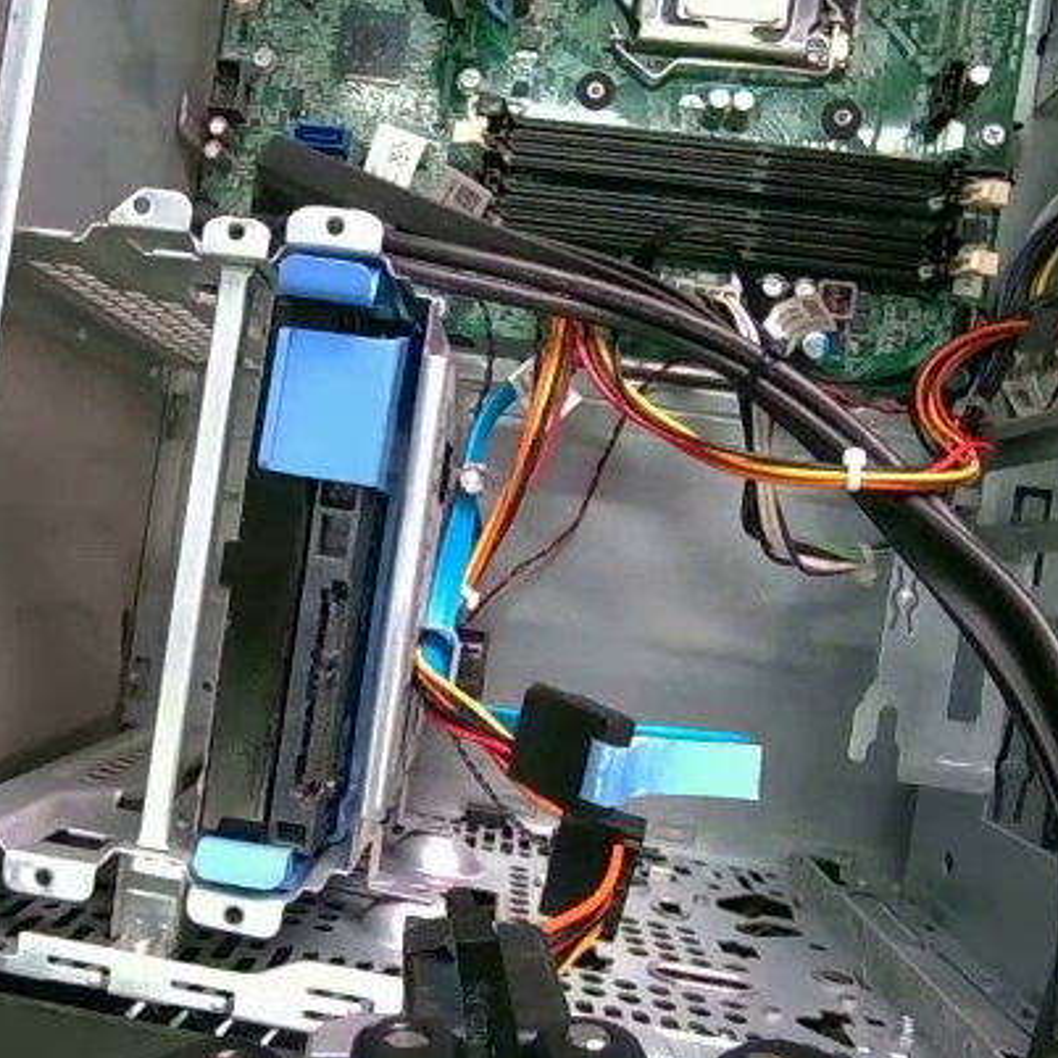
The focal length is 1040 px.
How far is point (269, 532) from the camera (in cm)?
18.8
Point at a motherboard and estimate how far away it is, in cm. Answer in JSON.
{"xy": [690, 93], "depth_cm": 31.6}
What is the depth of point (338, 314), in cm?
18.7
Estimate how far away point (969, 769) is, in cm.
26.6
